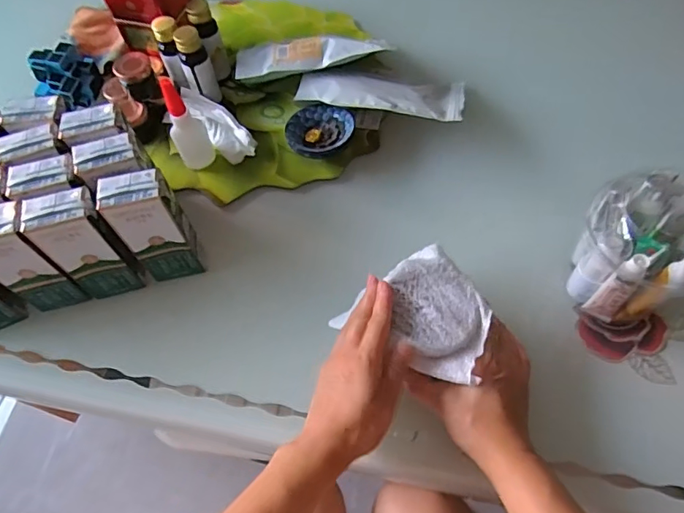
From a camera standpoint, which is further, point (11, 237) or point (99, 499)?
point (99, 499)

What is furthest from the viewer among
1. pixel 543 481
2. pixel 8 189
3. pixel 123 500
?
pixel 123 500

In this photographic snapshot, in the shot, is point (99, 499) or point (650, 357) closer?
point (650, 357)

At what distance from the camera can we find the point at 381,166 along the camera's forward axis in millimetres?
630

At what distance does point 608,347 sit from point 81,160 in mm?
529

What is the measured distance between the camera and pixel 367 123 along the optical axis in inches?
25.05

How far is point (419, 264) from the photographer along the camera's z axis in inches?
17.98

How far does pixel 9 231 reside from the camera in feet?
1.41

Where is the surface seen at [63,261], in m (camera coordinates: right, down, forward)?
(-0.261, 0.004, 0.472)

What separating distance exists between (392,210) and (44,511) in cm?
78.4

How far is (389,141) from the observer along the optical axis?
626 millimetres

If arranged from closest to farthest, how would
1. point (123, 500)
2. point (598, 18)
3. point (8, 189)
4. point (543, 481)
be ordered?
point (543, 481) < point (8, 189) < point (598, 18) < point (123, 500)

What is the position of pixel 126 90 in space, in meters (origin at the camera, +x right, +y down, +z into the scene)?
(-0.266, -0.205, 0.622)

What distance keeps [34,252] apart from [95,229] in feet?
0.20

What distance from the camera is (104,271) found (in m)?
0.50

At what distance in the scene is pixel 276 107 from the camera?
671mm

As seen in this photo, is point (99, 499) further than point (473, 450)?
Yes

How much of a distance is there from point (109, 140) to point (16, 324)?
236mm

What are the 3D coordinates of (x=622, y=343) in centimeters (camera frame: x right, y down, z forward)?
(27.3, 8.4, 49.1)

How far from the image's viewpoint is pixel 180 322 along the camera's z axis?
66.6 cm

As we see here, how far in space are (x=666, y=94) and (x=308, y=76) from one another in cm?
50.0

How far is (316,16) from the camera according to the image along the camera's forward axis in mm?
763

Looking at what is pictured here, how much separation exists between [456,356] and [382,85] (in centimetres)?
33.5
